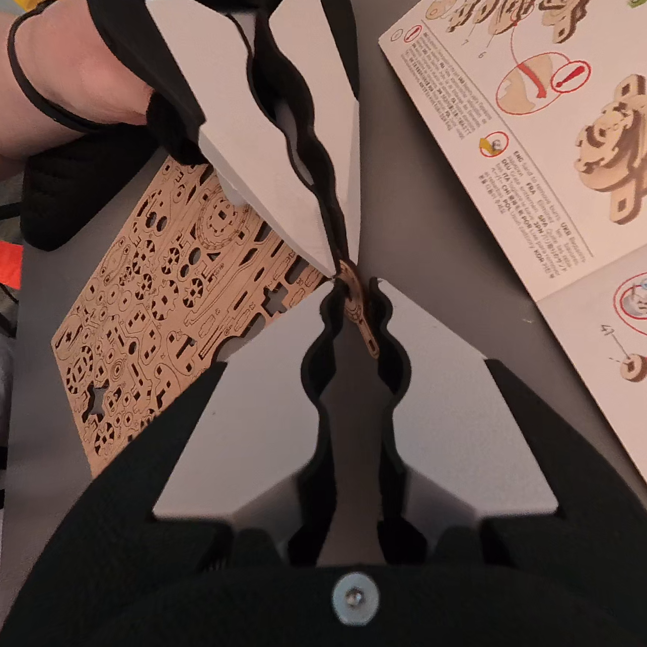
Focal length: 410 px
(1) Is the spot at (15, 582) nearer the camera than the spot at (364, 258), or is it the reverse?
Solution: The spot at (364, 258).
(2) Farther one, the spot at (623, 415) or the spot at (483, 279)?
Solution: The spot at (483, 279).
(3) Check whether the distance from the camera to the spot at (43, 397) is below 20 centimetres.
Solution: No.
